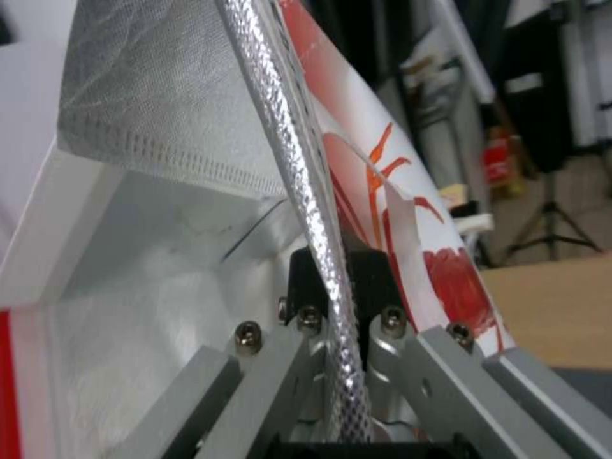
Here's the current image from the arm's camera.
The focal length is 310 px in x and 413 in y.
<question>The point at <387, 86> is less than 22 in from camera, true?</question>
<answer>Nope</answer>
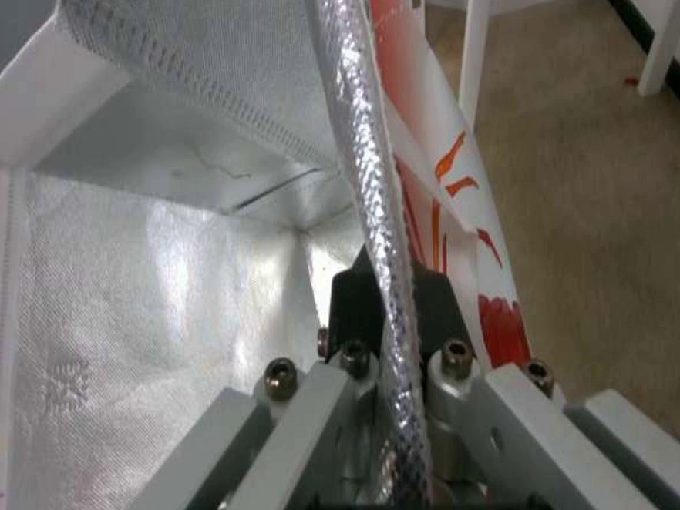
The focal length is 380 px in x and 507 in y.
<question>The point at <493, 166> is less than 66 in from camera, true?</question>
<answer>Yep</answer>
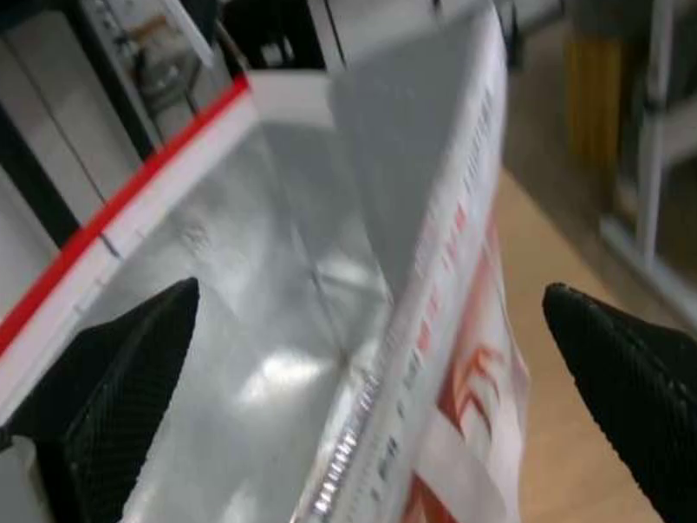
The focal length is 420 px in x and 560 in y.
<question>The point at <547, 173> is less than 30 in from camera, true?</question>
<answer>Nope</answer>
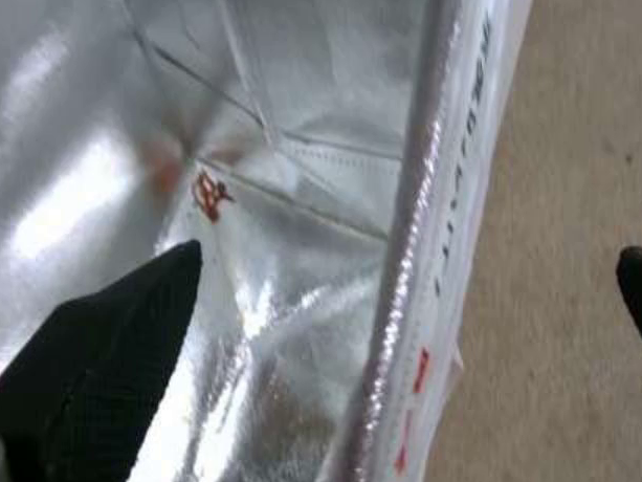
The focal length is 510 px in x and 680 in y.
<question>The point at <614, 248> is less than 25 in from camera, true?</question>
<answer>Yep</answer>
